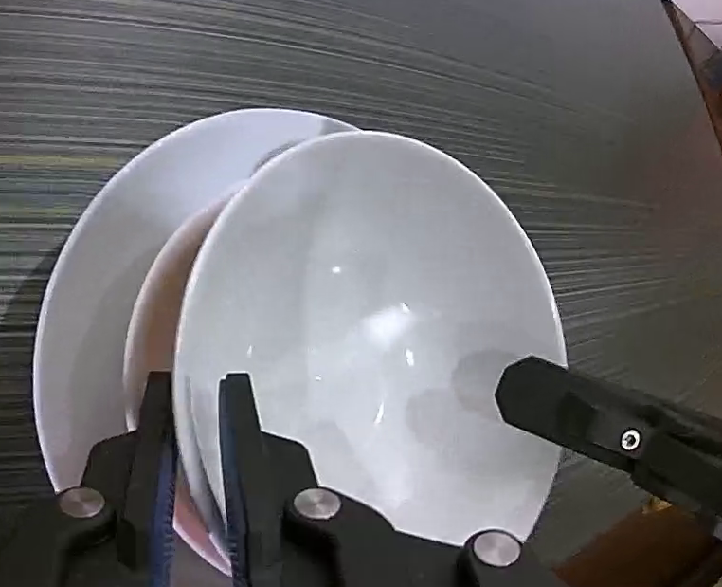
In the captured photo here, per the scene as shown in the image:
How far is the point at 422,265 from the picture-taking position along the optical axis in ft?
0.555

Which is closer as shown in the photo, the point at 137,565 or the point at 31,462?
the point at 137,565

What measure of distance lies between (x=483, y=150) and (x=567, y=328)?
109 mm

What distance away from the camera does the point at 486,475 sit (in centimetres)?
16.3

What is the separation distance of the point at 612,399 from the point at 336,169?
0.091m

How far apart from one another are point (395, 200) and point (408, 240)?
0.013 metres

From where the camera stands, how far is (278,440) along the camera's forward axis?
0.096 metres

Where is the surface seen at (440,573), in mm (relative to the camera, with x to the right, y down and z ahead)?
(13, 39, 75)

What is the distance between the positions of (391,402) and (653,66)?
1.759 ft

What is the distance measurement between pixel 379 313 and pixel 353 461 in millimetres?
42

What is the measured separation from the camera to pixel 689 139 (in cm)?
53.9

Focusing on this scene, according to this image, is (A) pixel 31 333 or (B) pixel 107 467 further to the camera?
(A) pixel 31 333

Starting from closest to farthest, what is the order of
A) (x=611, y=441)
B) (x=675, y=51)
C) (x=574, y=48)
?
(x=611, y=441) → (x=574, y=48) → (x=675, y=51)

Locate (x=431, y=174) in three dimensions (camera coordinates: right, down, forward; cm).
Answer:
(2.0, -3.2, 16.0)

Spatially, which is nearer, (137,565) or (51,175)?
(137,565)

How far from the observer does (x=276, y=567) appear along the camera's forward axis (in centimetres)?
7.1

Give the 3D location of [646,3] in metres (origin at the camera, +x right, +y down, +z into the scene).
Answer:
(0.377, -0.327, 0.591)

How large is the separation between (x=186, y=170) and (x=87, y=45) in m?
0.097

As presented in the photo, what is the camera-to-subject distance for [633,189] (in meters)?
0.411

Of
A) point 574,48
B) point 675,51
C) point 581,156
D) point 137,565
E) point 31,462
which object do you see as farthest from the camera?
point 675,51

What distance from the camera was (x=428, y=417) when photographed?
168mm

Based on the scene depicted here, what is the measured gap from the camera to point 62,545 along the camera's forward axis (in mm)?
64

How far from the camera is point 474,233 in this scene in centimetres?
16.9
